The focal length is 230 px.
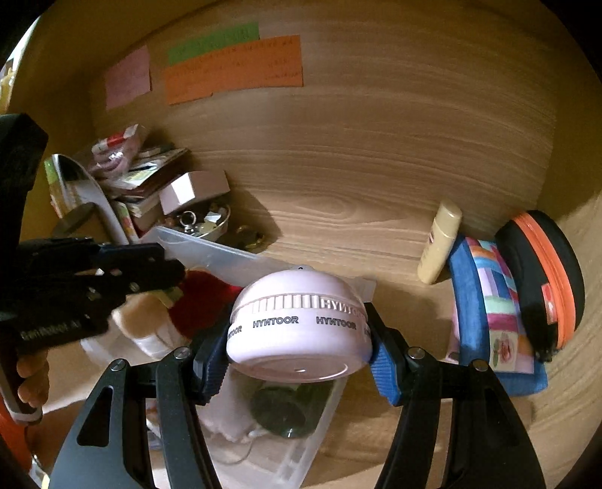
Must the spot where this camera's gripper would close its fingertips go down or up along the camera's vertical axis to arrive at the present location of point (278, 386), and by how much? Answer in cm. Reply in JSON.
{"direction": "down", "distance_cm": 3.9}

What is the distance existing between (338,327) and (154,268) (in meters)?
0.112

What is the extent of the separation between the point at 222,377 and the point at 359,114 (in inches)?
9.99

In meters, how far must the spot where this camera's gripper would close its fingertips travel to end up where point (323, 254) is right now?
0.193

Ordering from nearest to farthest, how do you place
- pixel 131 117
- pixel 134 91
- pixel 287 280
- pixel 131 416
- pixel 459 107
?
pixel 131 416, pixel 287 280, pixel 459 107, pixel 134 91, pixel 131 117

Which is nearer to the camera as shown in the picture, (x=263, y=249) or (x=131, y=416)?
(x=131, y=416)

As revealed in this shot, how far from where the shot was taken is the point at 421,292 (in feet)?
0.825

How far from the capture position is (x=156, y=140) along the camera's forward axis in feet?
0.975

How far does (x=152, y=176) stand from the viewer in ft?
0.831

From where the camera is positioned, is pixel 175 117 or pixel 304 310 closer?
pixel 304 310

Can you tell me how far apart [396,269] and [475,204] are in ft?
0.447

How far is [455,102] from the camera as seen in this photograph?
6.35 inches

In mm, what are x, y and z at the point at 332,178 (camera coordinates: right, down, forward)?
(43, -86, 266)

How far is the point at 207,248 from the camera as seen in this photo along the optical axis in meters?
0.219

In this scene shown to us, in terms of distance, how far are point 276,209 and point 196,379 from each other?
0.272 metres

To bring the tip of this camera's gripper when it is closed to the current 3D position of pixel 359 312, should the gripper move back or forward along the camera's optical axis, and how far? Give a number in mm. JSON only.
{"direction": "back", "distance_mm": 43}

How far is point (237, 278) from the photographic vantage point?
0.762 ft

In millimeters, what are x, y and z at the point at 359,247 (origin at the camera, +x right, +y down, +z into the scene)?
(86, -4, 312)

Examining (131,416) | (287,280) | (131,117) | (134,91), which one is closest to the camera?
(131,416)

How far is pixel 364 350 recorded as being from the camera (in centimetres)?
7.8

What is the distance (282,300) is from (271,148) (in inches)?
9.25

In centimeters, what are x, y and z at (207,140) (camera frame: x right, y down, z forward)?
(-12.4, -15.3, 27.9)

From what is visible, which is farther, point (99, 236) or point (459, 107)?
point (99, 236)

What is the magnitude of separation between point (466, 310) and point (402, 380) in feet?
0.514

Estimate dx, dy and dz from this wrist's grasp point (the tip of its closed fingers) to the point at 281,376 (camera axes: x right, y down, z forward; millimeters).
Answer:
(-8, 22, -32)

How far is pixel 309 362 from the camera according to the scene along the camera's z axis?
3.09 inches

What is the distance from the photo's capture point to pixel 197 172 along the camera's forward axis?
257 mm
